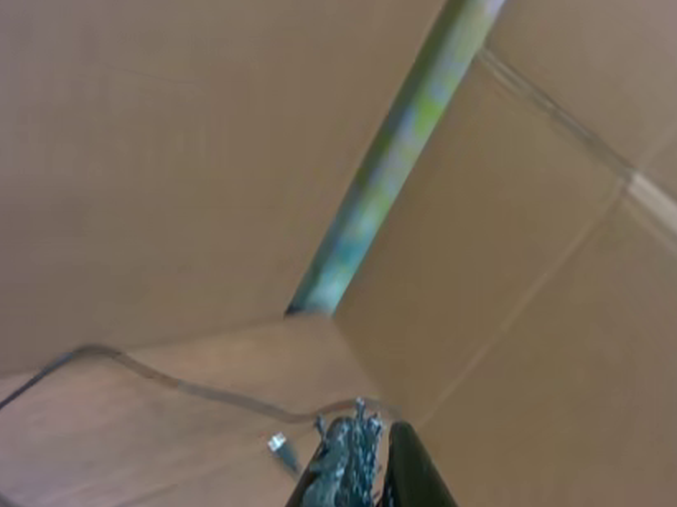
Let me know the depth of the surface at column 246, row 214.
It's roughly 589 mm from the lens.
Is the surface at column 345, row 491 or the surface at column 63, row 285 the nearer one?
Closer: the surface at column 345, row 491
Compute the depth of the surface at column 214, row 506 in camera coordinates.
Roughly 548 mm from the viewpoint.
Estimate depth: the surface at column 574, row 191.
About 502 mm from the camera.
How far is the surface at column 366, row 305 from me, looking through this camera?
That's 764 mm.
